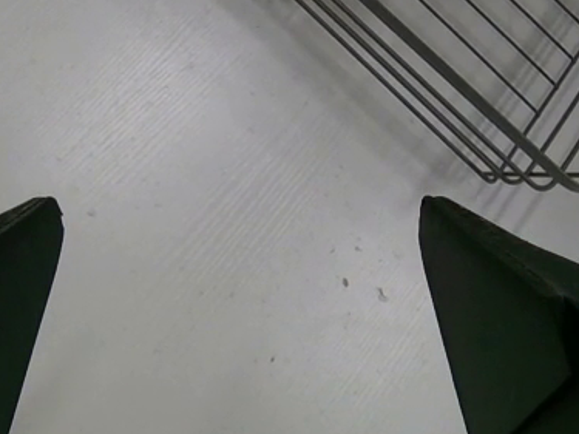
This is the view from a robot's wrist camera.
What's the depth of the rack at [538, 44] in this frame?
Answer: About 48.3 cm.
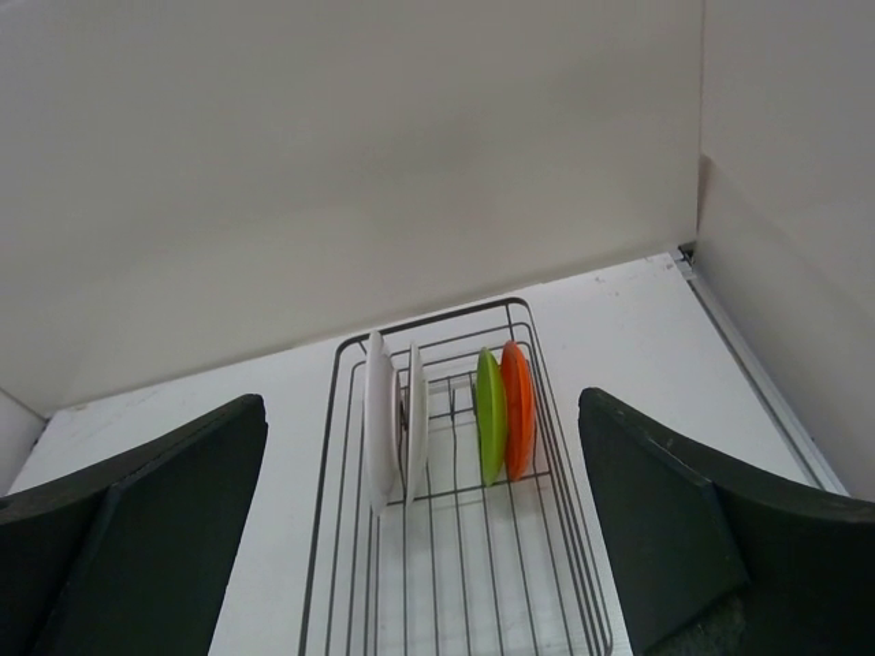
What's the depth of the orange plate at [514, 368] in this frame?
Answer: About 54.5 cm.
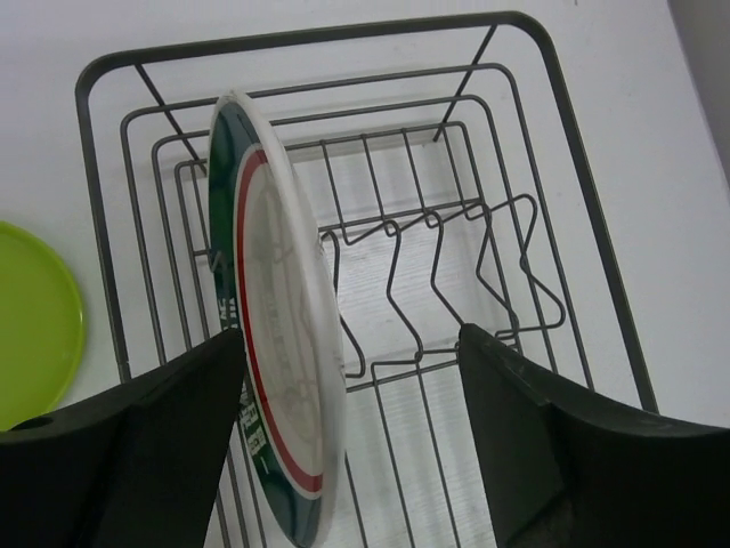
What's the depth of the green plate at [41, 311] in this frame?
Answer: About 28.8 cm.
